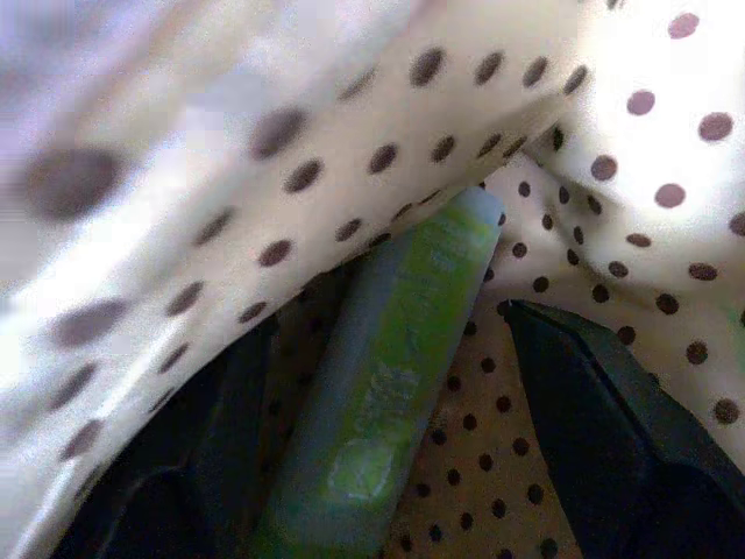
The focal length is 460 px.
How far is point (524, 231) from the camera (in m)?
0.106
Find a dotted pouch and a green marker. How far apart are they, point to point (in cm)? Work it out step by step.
Dotted pouch: at (605, 175), depth ≈ 8.1 cm
Green marker: at (396, 372), depth ≈ 9.1 cm
Difference in the image plane ≈ 5.2 cm
Depth difference = 9.1 - 8.1 = 1.0 cm
Distance = √(difference in the image plane² + depth difference²) = √(5.2² + 1.0²) = 5.3 cm
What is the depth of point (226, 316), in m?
0.064
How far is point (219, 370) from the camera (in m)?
0.072
